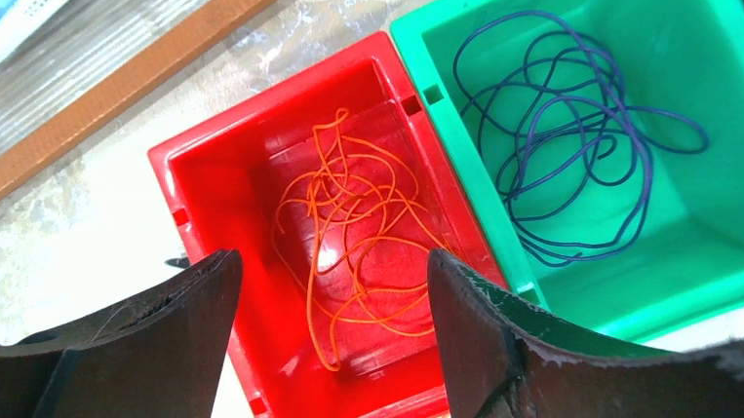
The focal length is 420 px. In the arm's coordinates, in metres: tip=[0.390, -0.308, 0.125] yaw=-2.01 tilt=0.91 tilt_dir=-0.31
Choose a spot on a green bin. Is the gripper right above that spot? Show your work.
Green bin: pixel (653, 1)
Going straight down, the gripper lands at: (366, 242)
Error right in the image ≈ 0.131 m
Error up in the image ≈ 0.108 m
Image right, in the arm's axes = (cos(yaw), sin(yaw)) = (cos(-2.01), sin(-2.01)) = (-0.425, -0.905)
Image up, in the arm's axes = (-sin(yaw), cos(yaw)) = (0.905, -0.425)
Move = error right * image right + error up * image up = 0.131 * (-0.425, -0.905) + 0.108 * (0.905, -0.425) = (0.042, -0.164) m
Target = tip + move = (0.390, -0.308) + (0.042, -0.164) = (0.432, -0.472) m
Length of the move = sqrt(0.042^2 + (-0.164)^2) = 0.169 m
Lined up (within 0.02 m)? 0.169 >= 0.02, so no
